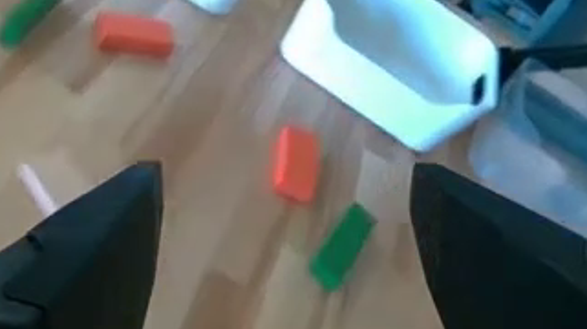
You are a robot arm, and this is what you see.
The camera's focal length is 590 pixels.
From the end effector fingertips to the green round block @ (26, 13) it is 0.37 metres.
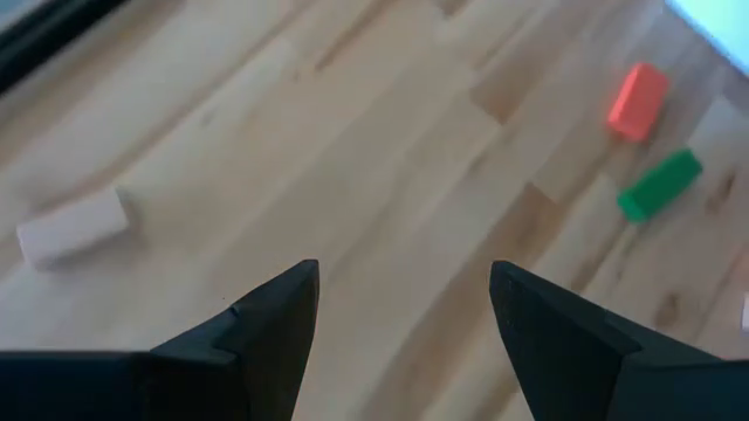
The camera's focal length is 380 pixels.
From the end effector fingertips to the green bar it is 0.31 metres.
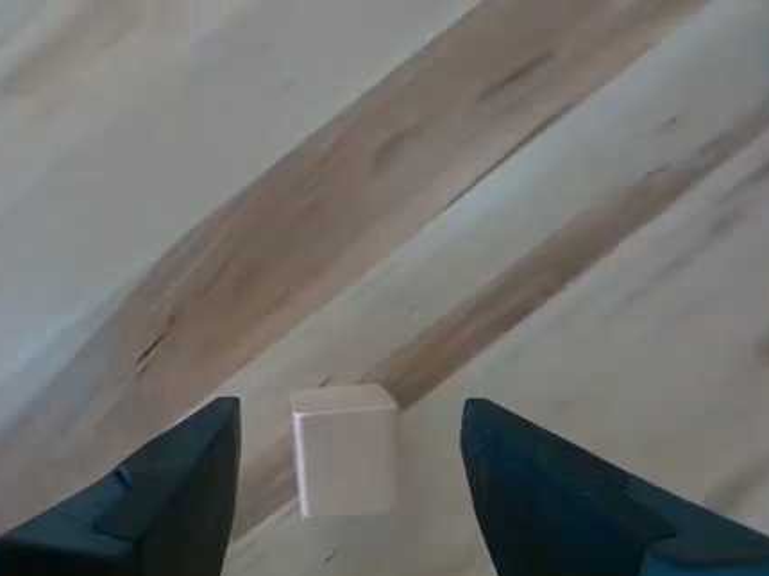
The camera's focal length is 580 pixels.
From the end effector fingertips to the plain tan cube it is 0.06 metres.
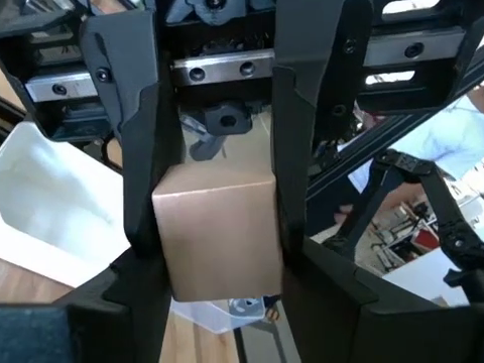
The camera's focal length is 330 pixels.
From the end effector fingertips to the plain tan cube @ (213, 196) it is 0.03 metres.
